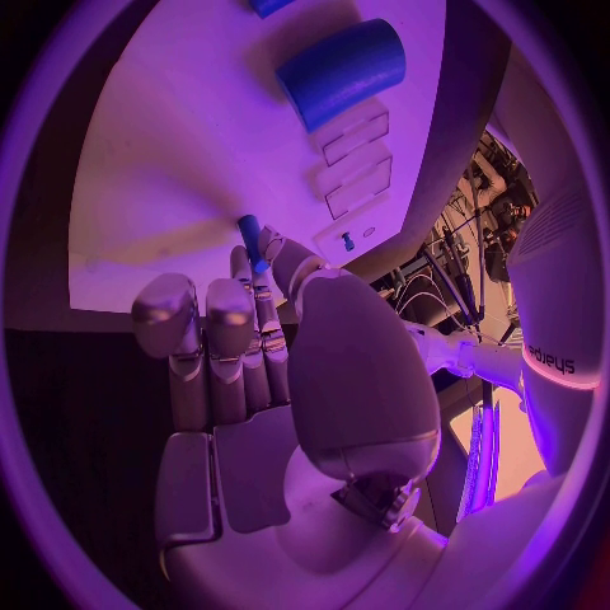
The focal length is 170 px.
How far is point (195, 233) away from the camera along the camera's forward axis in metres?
0.129

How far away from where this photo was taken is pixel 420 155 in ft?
0.457

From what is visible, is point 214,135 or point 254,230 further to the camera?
point 254,230

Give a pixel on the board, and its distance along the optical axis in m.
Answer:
(177,167), 0.077 m

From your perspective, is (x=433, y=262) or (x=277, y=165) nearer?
(x=277, y=165)

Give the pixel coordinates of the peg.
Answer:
(250, 240)

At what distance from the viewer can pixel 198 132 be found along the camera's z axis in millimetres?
68

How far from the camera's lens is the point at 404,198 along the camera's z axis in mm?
211

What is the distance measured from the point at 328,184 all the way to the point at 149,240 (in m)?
0.156

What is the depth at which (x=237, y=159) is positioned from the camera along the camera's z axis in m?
0.094

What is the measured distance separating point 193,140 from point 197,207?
4.7 cm

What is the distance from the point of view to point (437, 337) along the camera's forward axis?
357 mm

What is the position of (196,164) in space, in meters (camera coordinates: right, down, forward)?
(-0.066, -0.071, 0.083)

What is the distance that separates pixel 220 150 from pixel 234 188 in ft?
0.098

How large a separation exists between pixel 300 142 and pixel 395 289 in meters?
1.591

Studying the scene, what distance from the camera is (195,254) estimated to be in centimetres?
15.1

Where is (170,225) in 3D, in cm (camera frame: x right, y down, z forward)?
(-10.4, -5.1, 10.9)

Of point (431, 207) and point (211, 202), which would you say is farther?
point (431, 207)

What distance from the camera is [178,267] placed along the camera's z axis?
6.00 inches
